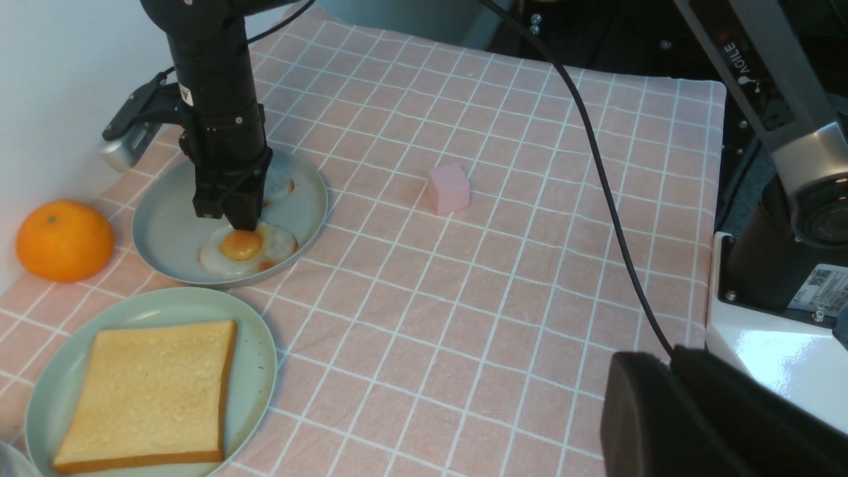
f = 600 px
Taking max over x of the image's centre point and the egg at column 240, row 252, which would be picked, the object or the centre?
the centre
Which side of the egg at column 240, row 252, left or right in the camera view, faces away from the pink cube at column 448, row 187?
left
